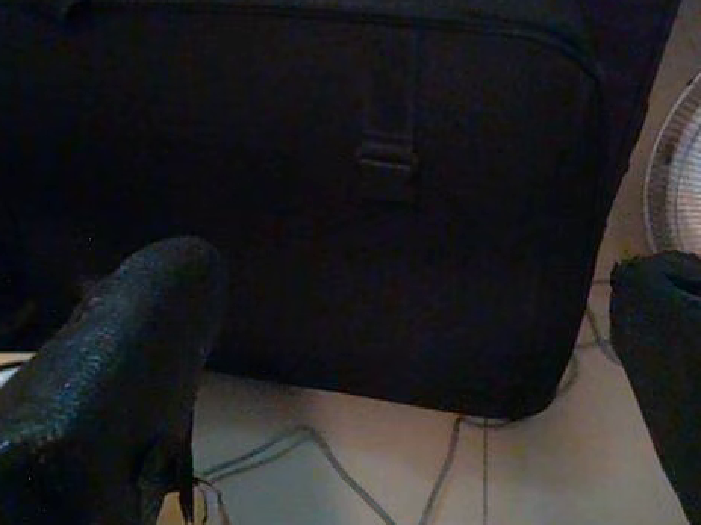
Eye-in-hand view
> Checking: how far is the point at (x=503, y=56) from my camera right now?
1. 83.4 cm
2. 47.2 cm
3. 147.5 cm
2
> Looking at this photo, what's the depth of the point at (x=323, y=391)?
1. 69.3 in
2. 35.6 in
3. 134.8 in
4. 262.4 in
2
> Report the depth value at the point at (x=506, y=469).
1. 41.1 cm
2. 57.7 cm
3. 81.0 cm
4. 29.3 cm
3
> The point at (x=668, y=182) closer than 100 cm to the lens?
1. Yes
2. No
1
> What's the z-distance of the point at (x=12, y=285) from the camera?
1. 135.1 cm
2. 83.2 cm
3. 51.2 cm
2
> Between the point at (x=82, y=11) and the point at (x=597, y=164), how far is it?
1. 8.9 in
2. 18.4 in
2
